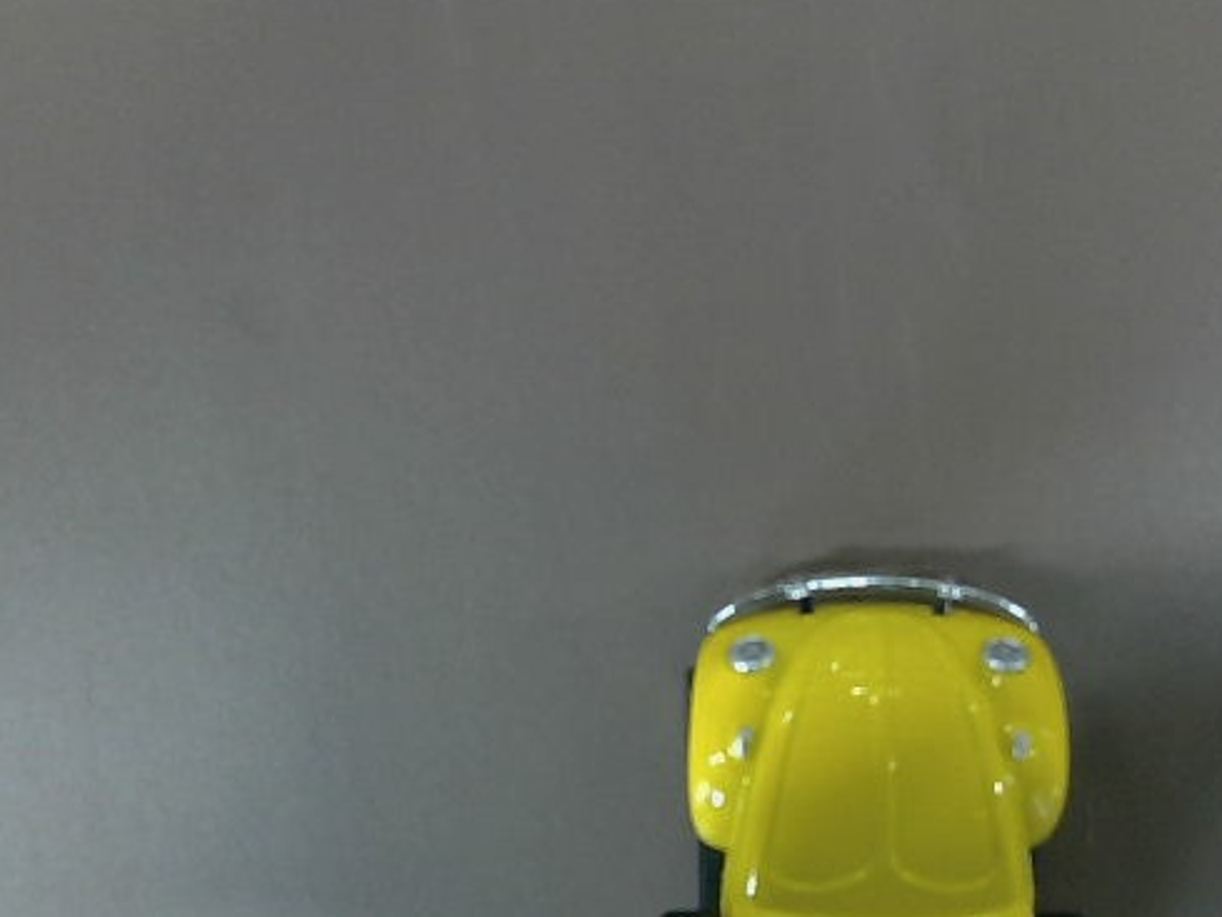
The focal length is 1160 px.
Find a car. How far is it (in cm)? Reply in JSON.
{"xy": [878, 743], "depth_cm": 14.7}
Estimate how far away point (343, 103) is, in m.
0.152
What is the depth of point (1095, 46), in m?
0.151
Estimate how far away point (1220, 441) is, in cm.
15.8
